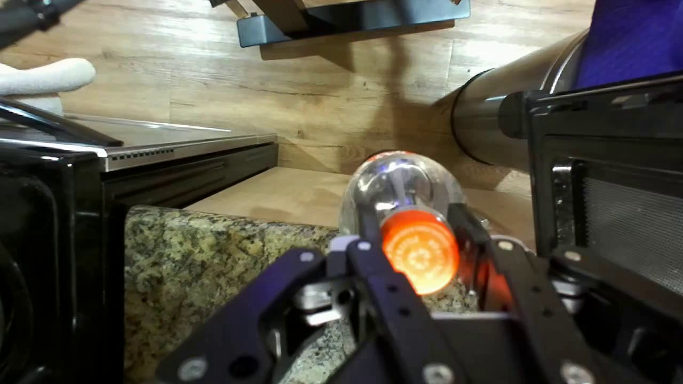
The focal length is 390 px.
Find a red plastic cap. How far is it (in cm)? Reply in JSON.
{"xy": [420, 248], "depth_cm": 14.7}
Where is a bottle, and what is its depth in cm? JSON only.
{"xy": [402, 187], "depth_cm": 18.1}
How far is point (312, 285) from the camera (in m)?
0.11
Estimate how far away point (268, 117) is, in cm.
125.3
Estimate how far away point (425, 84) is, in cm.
121.8
